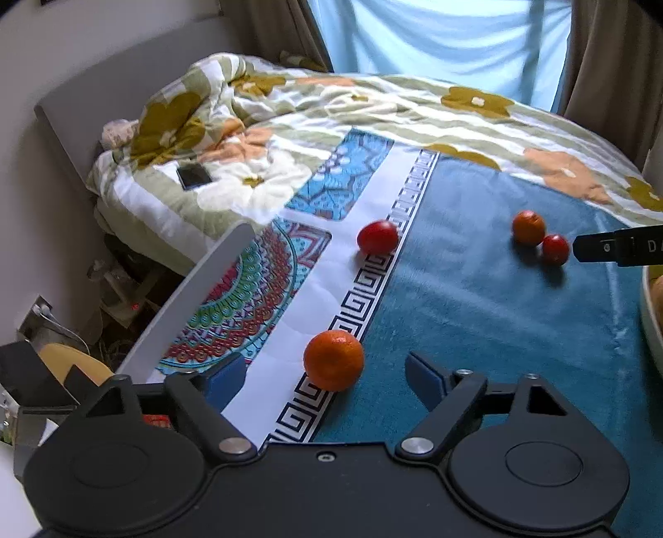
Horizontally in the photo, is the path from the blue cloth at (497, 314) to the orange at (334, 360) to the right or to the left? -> Left
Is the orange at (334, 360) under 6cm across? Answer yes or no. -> Yes
